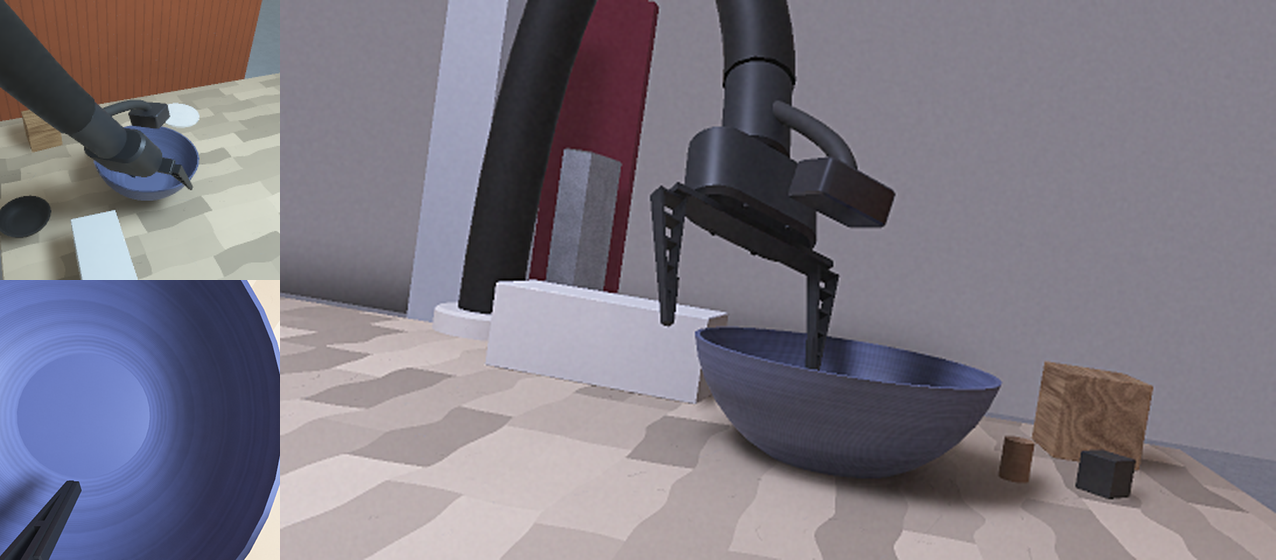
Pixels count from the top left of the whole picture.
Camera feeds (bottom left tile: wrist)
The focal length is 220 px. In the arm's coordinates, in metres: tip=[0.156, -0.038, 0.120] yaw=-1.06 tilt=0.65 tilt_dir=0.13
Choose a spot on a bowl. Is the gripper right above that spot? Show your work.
Bowl: pixel (132, 416)
Spot straight below the gripper: (174, 472)
Gap right in the image ≈ -0.023 m
Gap up in the image ≈ 0.035 m
Image right, in the arm's axes = (cos(yaw), sin(yaw)) = (cos(-1.06), sin(-1.06)) = (0.489, -0.872)
Image up, in the arm's axes = (-sin(yaw), cos(yaw)) = (0.872, 0.489)
Move = gap right · image right + gap up · image up = -0.023 · (0.489, -0.872) + 0.035 · (0.872, 0.489) = (0.019, 0.037) m
Target = tip + move = (0.156, -0.038) + (0.019, 0.037) = (0.175, -0.001) m
Distance to move = √(0.019² + 0.037²) = 0.042 m
Lined up (within 0.02 m)? 0.042 ≥ 0.02, so no
